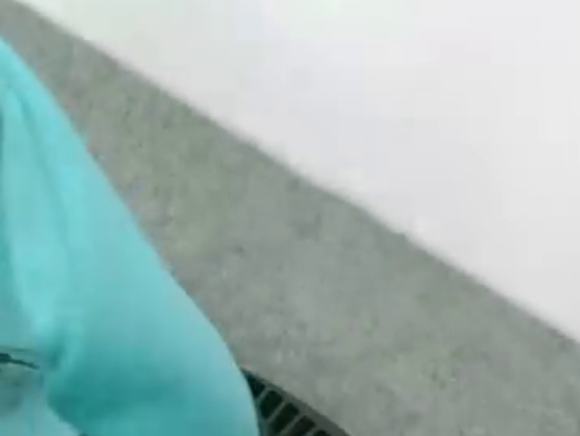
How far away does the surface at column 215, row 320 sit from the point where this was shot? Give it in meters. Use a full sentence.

Measured from the camera, the surface at column 215, row 320 is 0.457 meters away.

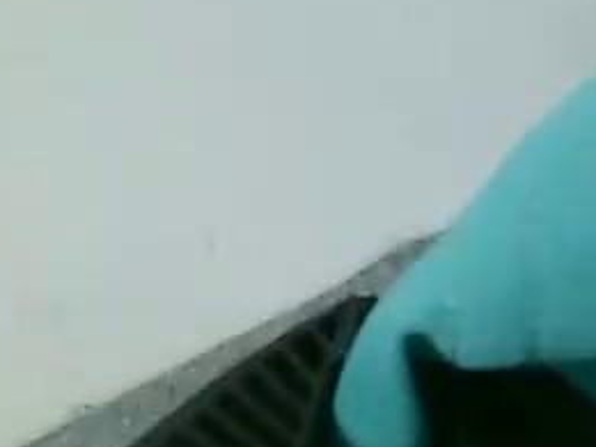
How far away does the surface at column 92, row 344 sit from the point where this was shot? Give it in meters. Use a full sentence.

Measured from the camera, the surface at column 92, row 344 is 0.512 meters away.

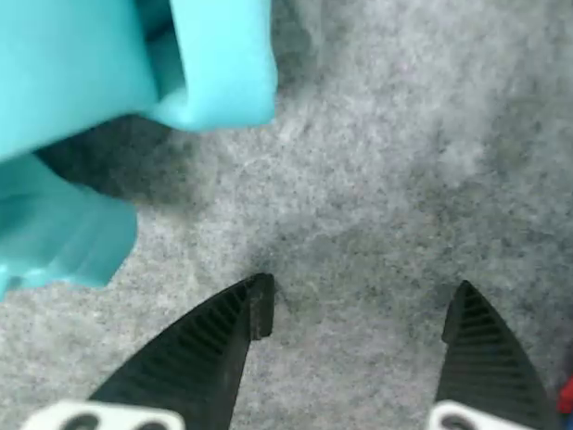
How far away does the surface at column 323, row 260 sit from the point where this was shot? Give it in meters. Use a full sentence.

Measured from the camera, the surface at column 323, row 260 is 0.116 meters away.

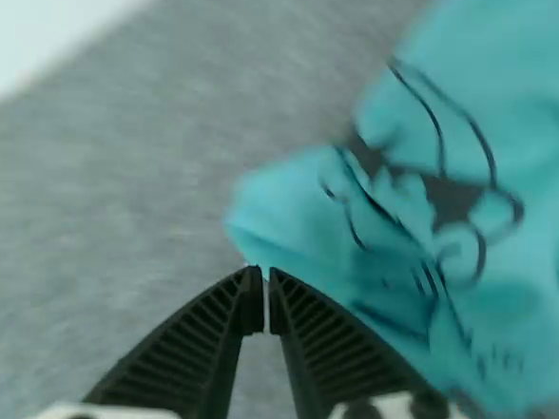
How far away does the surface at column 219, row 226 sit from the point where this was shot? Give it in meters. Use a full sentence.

Measured from the camera, the surface at column 219, row 226 is 0.296 meters away.

